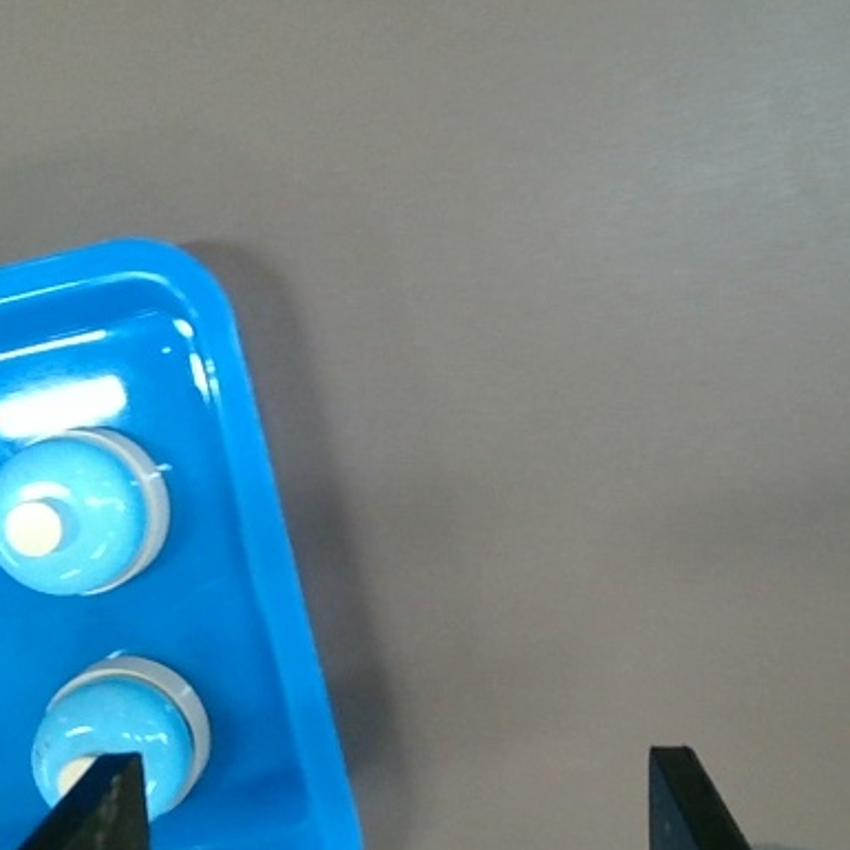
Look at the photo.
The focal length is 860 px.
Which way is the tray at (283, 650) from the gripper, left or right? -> Left.
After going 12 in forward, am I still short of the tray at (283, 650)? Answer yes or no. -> No.
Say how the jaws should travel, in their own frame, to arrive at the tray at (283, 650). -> Left: 1.9 in / down: 1.1 in / forward: 5.7 in.
